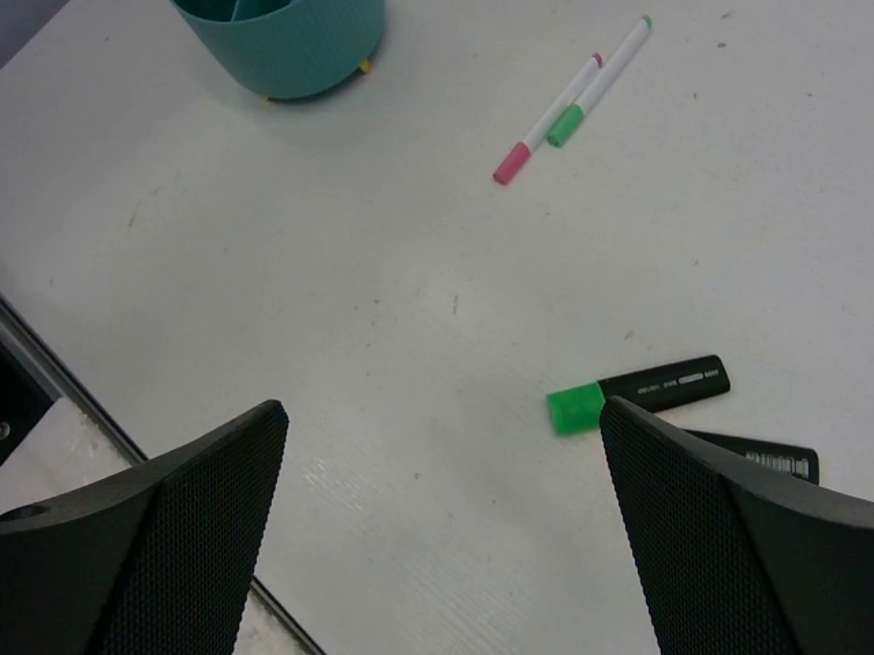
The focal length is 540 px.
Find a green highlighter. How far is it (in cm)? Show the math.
Position in the image: (672, 385)
Edges: (550, 417), (724, 370)
Span in the image = √((724 - 550)² + (417 - 370)²) = 180 px
Actual span ≈ 10.5 cm
Distance from the camera = focal length × actual span / span in the image = 540 × 10.5 / 180 = 31.5 cm
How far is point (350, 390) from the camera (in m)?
0.362
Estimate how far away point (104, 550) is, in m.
0.071
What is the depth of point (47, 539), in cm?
6.2
